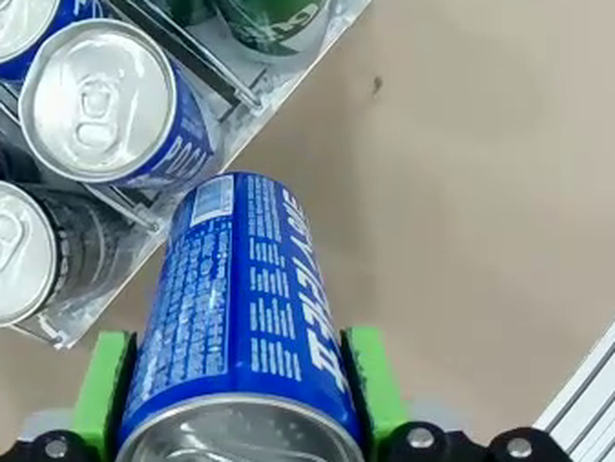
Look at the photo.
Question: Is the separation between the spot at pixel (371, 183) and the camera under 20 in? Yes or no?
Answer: Yes.

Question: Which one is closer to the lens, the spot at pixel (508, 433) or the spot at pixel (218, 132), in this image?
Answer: The spot at pixel (508, 433).

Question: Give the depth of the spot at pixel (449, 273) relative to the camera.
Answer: 13.5 in.

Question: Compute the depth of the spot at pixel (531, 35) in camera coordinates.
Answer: 13.4 in.

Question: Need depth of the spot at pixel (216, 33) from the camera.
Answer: 12.9 in.

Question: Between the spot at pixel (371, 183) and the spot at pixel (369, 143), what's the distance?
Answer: 0.8 in.

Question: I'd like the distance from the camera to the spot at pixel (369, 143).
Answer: 13.4 in.

